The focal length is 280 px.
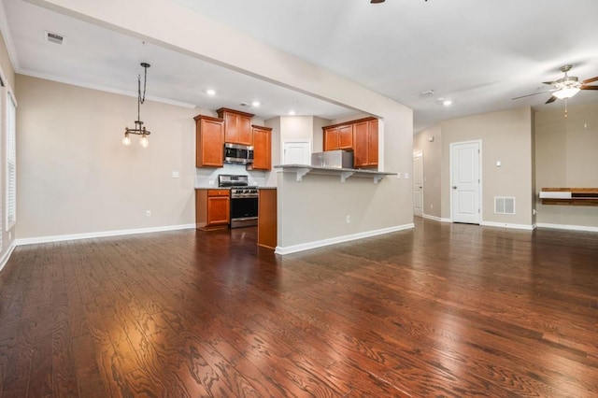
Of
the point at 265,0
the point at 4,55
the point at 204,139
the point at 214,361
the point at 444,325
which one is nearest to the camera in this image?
the point at 214,361

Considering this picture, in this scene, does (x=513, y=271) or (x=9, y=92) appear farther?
(x=9, y=92)

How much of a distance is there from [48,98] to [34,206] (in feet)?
5.73

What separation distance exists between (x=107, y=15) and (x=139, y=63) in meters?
2.00

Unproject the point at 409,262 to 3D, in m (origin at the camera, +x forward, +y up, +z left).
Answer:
(3.38, -0.77, -1.35)

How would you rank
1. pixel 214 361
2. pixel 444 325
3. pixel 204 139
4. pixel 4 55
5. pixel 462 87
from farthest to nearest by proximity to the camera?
1. pixel 204 139
2. pixel 462 87
3. pixel 4 55
4. pixel 444 325
5. pixel 214 361

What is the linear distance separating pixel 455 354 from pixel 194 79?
4.95m

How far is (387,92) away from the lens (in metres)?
5.20

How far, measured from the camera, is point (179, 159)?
5957mm

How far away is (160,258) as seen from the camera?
11.5 ft

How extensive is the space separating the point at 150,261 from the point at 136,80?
10.5 feet

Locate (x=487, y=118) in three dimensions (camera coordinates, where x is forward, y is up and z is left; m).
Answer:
(6.61, 1.93, -4.49)

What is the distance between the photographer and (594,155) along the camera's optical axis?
18.9ft

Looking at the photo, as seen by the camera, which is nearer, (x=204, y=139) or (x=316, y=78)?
(x=316, y=78)

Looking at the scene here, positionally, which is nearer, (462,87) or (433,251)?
(433,251)

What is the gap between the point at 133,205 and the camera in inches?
210

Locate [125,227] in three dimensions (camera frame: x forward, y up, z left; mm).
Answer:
(5250, -540, 3283)

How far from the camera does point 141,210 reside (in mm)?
5441

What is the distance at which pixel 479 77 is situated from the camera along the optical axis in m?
4.45

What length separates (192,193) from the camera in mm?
6176

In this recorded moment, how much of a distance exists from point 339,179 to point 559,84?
146 inches

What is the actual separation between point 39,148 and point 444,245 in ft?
21.7

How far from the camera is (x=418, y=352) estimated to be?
1.51m
